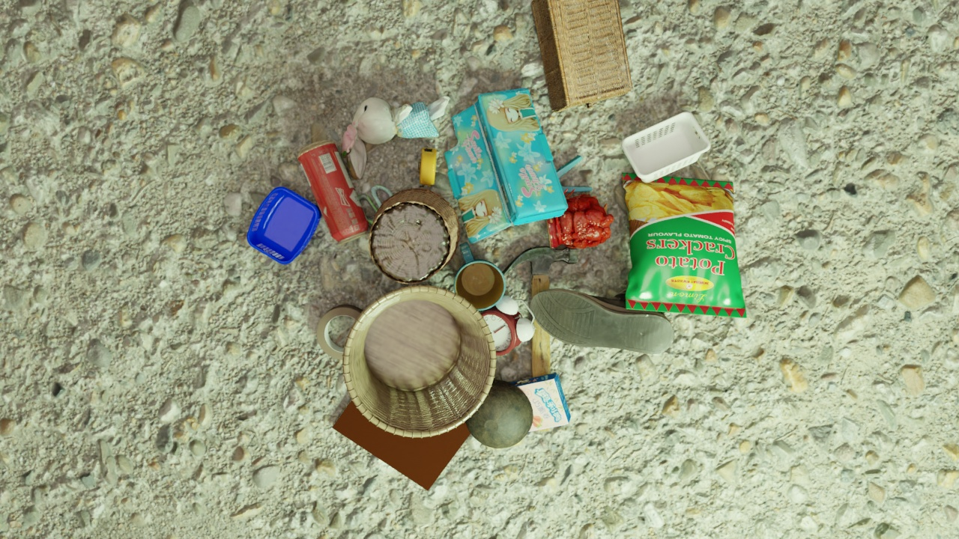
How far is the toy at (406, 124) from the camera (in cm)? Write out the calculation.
Edge pixels: (344, 153), (448, 97)
Actual span ≈ 19.5 cm
Span in the image = √((448 − 344)² + (153 − 97)²) = 118 px
Focal length ≈ 690 px
Depth = focal length × actual span / span in the image = 690 × 19.5 / 118 = 114.0 cm
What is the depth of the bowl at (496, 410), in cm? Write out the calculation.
Edge pixels: (521, 389), (483, 445)
Actual span ≈ 11.5 cm
Span in the image = √((521 − 483)² + (445 − 389)²) = 68 px
Depth = focal length × actual span / span in the image = 690 × 11.5 / 68 = 116.7 cm
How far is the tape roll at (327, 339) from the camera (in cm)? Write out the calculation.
Edge pixels: (350, 304), (328, 354)
Actual span ≈ 9.5 cm
Span in the image = √((350 − 328)² + (354 − 304)²) = 55 px
Depth = focal length × actual span / span in the image = 690 × 9.5 / 55 = 119.2 cm
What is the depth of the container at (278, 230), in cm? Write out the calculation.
Edge pixels: (301, 196), (265, 255)
Actual span ≈ 11.7 cm
Span in the image = √((301 − 265)² + (255 − 196)²) = 69 px
Depth = focal length × actual span / span in the image = 690 × 11.7 / 69 = 117.0 cm
